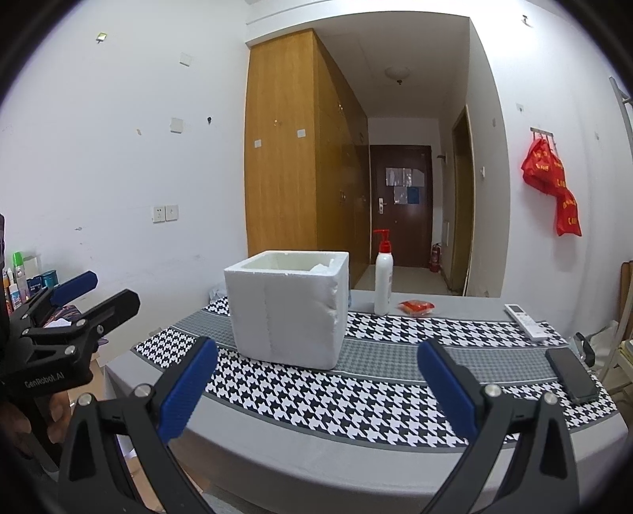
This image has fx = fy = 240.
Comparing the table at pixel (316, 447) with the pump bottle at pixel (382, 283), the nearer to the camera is the table.
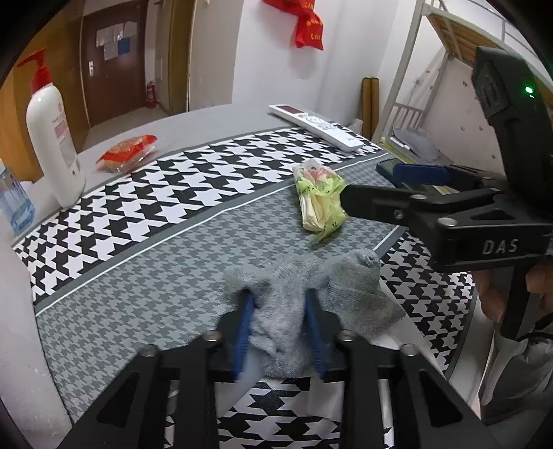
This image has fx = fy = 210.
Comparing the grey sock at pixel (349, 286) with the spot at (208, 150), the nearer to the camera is the grey sock at pixel (349, 286).
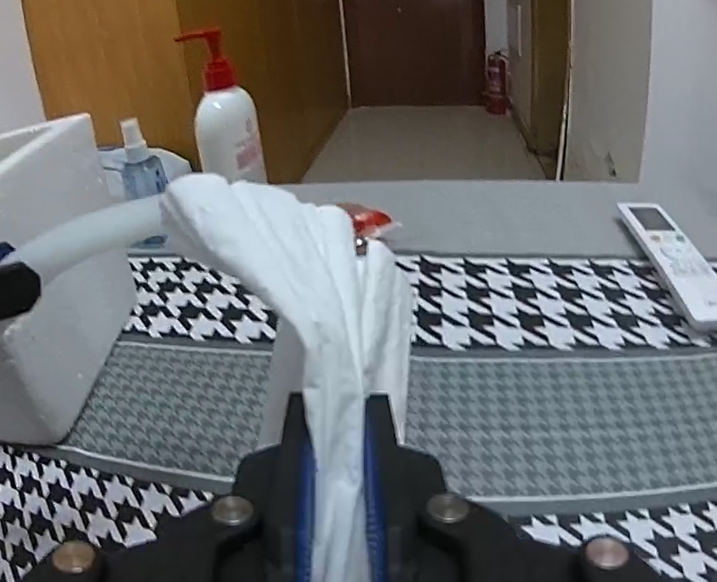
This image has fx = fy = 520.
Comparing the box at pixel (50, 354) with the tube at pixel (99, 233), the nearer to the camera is the tube.
